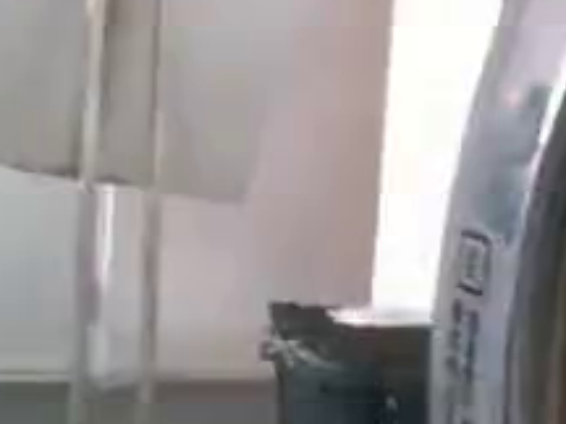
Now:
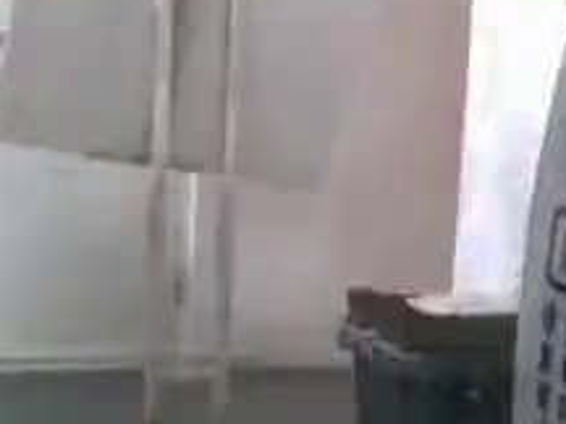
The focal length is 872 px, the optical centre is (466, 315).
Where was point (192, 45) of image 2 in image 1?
[121, 63]
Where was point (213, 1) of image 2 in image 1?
[142, 21]
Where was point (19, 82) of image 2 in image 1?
out of view
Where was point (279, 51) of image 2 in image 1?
[206, 70]
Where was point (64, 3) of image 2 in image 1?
out of view
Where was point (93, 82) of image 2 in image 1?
[22, 97]
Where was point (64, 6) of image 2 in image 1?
out of view
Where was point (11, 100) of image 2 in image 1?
out of view
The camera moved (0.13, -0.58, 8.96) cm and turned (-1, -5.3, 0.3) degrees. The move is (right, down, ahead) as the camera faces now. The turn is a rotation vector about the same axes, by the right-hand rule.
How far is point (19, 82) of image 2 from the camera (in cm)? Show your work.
Same point in image 1: out of view, so can't triangulate
Depth ≈ 136.1 cm
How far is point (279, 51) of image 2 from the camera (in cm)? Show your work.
Same point in image 1: (206, 70)
Lens distortion: small
Corrected for the turn = (206, 70) rotated by (1, 5.3, -0.3) degrees = (289, 60)
Parallax in x = 289 - 279 = 10 px
Pixels from centre = 289 - 466 = -177 px
Depth = (focal length · move right - pixels from centre · move ahead) / parallax = (872 · 0.13 - (-177) · 8.96) / 10 = (113.36 - (-1585.92)) / 10 = 1699.28 / 10 = 169.9 cm
